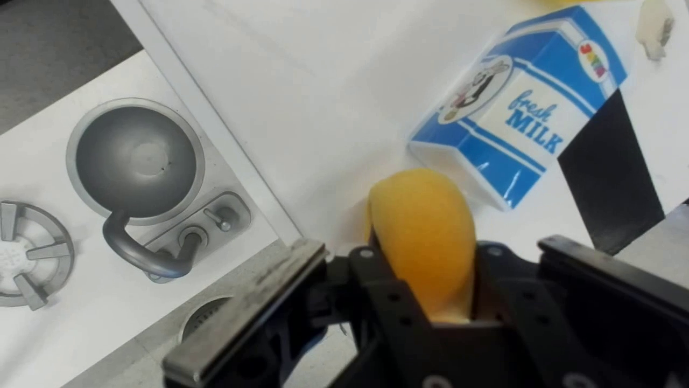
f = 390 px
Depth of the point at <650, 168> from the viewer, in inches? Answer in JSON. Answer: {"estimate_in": 8.4}
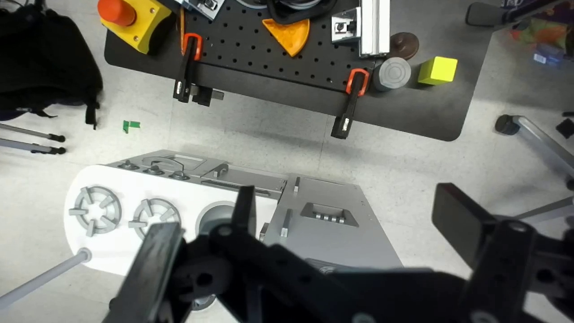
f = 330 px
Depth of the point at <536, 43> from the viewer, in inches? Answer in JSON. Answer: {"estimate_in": 41.8}
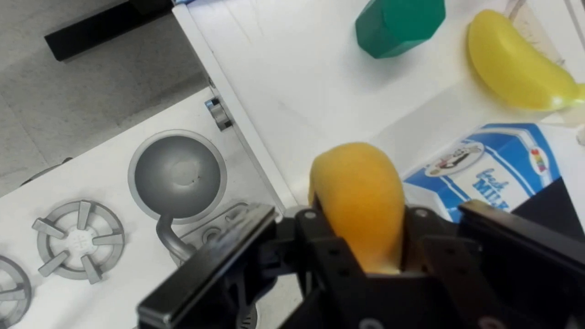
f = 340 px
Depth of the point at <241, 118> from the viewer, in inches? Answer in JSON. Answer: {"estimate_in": 8.4}
